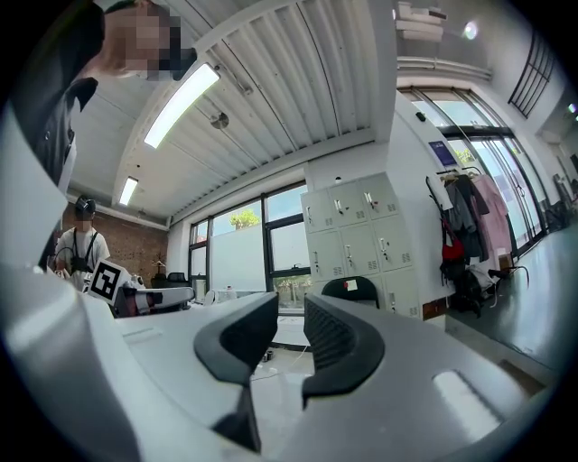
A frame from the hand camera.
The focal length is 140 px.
[INFO] sensor-to-surface at (181,134) distance (m): 1.37
[INFO] estimated 3D distance, the surface at (281,279) to the surface at (399,183) (m): 2.16
[INFO] the surface at (281,279) z-depth (m): 2.06
[INFO] camera-to-surface at (399,183) distance (m): 1.42
